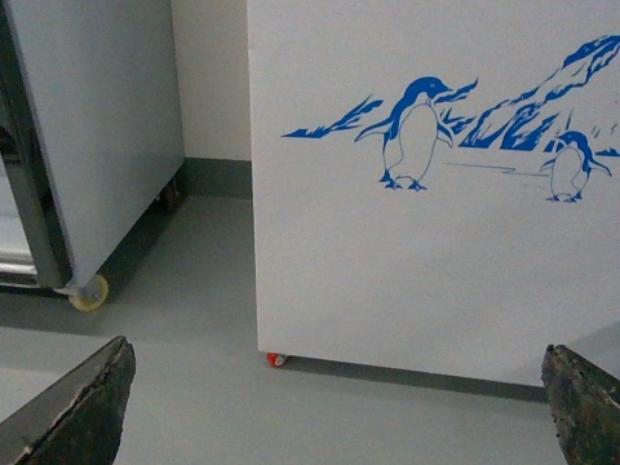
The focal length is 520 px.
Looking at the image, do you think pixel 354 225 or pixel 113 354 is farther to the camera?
pixel 354 225

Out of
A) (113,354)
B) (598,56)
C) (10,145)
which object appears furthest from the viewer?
(10,145)

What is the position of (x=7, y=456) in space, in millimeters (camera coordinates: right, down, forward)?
(-40, 29, 65)

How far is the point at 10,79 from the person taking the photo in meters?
0.609

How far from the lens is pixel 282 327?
0.726 m

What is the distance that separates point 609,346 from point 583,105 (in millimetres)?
326

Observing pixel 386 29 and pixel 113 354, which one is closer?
pixel 113 354

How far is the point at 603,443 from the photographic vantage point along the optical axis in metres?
0.083

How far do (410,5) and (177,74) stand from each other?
75.2 cm

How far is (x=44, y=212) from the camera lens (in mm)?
698

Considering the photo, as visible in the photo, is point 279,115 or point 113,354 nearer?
point 113,354

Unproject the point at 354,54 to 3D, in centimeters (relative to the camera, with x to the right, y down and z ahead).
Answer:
(4.4, -17.7, 52.2)

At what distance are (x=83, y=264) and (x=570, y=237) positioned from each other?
0.681 meters

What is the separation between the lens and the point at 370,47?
51.6cm

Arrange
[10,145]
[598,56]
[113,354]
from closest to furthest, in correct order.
[113,354] < [598,56] < [10,145]

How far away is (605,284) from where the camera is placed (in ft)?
2.008

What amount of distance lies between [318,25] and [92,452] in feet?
1.623

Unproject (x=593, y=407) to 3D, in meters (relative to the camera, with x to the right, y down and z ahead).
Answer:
(0.047, 0.029, 0.085)

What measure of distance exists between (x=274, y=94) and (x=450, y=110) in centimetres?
18.3

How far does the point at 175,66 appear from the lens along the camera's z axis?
3.611 ft

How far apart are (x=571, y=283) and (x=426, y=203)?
0.662ft

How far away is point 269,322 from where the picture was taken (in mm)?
726

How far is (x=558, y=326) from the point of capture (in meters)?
0.651
